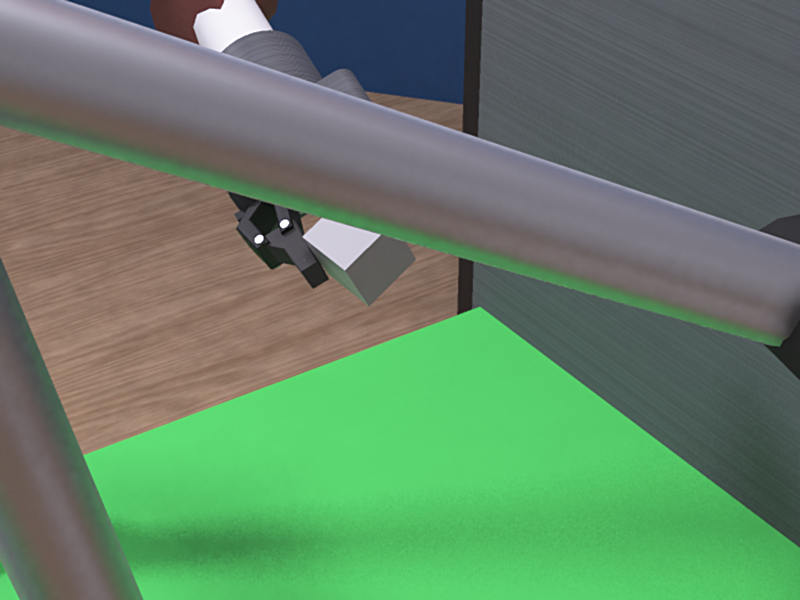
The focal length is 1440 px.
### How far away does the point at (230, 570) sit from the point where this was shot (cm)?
104.0 centimeters.

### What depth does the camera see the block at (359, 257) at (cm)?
69.1 centimeters.

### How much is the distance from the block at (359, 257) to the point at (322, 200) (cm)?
14.9 centimeters.

